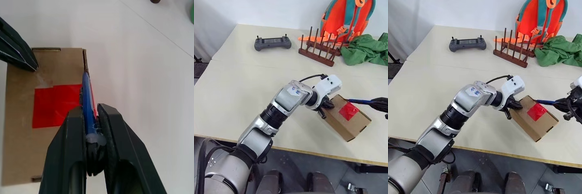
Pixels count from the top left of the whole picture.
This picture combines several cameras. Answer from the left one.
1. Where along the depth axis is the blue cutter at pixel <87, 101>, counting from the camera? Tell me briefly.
Somewhere near 10 cm.
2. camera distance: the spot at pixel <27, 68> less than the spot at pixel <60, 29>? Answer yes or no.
yes
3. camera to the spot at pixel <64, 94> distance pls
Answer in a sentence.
I'd estimate 16 cm.
